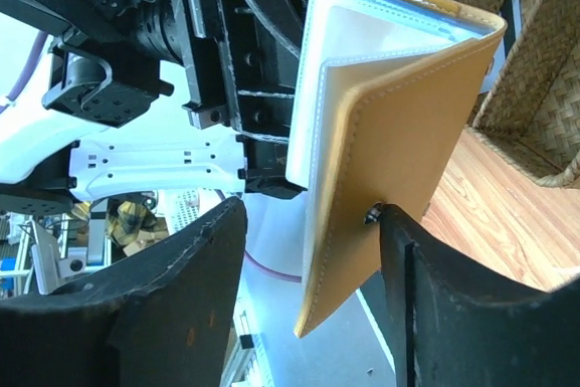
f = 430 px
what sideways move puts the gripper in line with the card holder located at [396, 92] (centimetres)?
Right 2.4 centimetres.

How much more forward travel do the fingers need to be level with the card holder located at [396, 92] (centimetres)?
0.6 centimetres.

